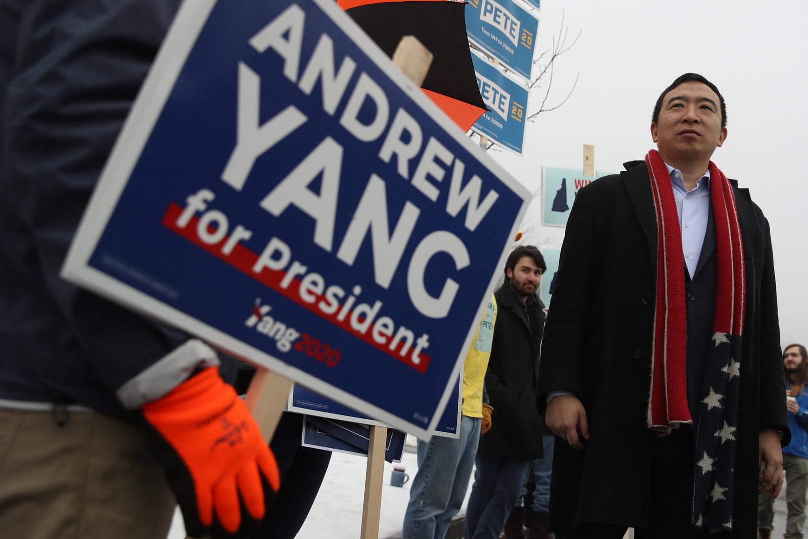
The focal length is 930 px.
Prompt: I need the width of the american flag scarf at (720, 348).
Response: 0.6 ft

Prompt: 4 ft of clearance, enough for the black wool overcoat at (623, 354)? True or false?
Response: true

